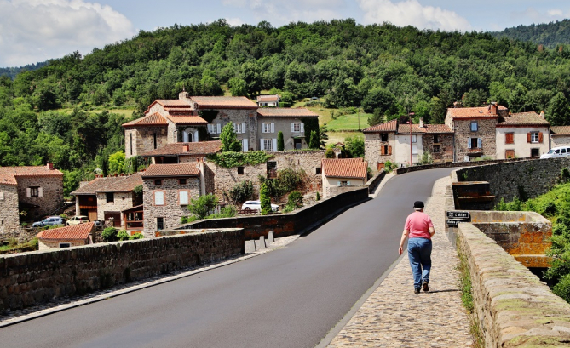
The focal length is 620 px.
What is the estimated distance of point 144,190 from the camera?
60.5m

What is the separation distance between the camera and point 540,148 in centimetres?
7272

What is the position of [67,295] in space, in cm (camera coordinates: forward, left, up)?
(1102, 385, -216)

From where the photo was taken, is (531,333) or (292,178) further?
(292,178)

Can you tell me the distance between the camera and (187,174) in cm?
6102

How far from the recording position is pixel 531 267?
15.0 meters

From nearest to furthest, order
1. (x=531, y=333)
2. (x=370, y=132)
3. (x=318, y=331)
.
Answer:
1. (x=531, y=333)
2. (x=318, y=331)
3. (x=370, y=132)

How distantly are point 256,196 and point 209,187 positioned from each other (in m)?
5.01

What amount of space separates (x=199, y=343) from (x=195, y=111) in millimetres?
69696

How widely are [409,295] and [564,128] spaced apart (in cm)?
7413

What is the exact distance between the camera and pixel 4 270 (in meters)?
9.52

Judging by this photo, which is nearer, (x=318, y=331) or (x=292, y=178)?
(x=318, y=331)

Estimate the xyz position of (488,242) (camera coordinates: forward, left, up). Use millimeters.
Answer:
(9961, -3290, -1115)

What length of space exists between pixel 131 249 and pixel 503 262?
8.28 m

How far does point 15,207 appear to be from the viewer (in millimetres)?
71803

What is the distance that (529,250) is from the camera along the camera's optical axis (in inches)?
596

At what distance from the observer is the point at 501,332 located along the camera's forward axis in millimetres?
4240

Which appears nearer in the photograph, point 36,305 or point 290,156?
point 36,305

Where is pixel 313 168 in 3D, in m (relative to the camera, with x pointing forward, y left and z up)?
(66.72, -3.12, 0.55)

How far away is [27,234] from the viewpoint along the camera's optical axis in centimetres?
7059

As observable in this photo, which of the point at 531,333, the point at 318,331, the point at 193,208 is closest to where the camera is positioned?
the point at 531,333

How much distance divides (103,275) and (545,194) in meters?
40.3

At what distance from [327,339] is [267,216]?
50.7ft
